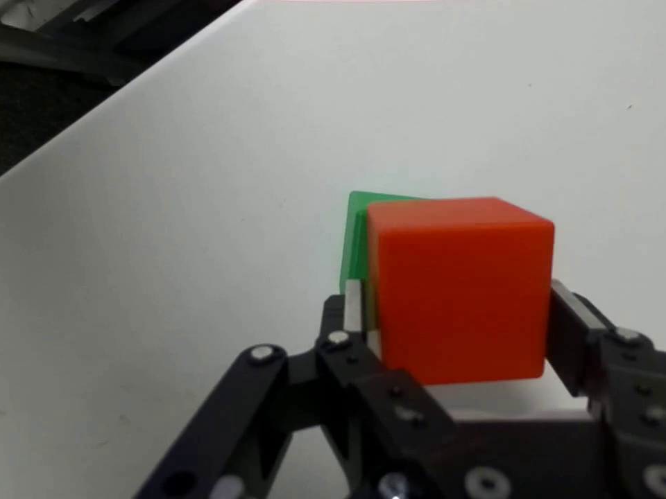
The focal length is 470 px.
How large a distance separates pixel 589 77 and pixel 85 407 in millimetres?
298

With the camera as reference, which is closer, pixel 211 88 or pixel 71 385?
pixel 211 88

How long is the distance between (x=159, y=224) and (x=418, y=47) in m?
0.145

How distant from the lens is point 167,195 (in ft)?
0.741

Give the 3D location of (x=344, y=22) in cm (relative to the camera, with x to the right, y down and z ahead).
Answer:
(0.5, -9.8, 20.5)

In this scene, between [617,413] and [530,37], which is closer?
[617,413]

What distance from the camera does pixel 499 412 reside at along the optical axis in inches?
10.09

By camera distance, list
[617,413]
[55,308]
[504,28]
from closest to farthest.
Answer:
1. [617,413]
2. [504,28]
3. [55,308]

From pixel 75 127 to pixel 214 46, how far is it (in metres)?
0.072

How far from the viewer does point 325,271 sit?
235mm

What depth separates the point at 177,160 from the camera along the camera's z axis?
222 mm

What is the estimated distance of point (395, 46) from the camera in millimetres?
208

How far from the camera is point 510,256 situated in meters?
0.140

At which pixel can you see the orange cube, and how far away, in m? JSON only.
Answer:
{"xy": [465, 301], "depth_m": 0.143}

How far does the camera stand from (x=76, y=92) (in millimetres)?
1060

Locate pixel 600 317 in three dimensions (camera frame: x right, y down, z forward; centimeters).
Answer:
(8.0, 2.0, 13.8)

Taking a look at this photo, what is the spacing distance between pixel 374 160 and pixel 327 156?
0.073ft

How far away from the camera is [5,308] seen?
0.242 meters
